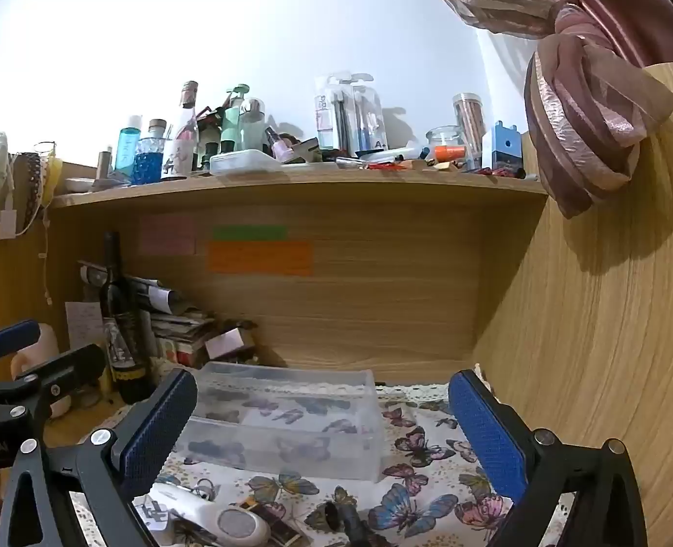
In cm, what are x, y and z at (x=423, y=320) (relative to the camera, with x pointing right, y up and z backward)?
(16.5, -8.7, -54.6)

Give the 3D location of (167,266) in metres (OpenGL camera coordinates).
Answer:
(-0.351, 0.019, -0.559)

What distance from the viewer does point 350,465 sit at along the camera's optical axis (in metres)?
0.284

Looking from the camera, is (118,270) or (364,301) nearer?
(118,270)

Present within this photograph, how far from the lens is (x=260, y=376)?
0.446 meters

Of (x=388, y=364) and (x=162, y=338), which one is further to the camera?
(x=388, y=364)

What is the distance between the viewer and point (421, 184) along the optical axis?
1.030ft

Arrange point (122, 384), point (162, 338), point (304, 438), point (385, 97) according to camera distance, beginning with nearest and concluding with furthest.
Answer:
point (304, 438) < point (122, 384) < point (162, 338) < point (385, 97)

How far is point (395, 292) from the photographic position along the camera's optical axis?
1.785 feet

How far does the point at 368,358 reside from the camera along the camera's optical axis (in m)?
0.562

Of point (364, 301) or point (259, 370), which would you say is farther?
point (364, 301)

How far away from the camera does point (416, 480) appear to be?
0.283 m

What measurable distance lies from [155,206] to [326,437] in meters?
0.468

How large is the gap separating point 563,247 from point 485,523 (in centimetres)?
31.1

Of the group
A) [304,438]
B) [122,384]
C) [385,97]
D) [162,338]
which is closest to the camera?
[304,438]

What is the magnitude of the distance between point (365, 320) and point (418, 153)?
1.066 ft

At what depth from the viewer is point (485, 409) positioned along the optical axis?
0.080 m

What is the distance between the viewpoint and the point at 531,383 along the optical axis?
1.036 ft

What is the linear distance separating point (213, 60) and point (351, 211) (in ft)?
1.569

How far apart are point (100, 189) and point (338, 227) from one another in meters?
0.415

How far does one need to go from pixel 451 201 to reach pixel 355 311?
0.260 meters

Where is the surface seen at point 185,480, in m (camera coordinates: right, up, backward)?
(-0.173, -0.237, -0.254)

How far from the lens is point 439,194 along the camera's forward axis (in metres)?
0.385
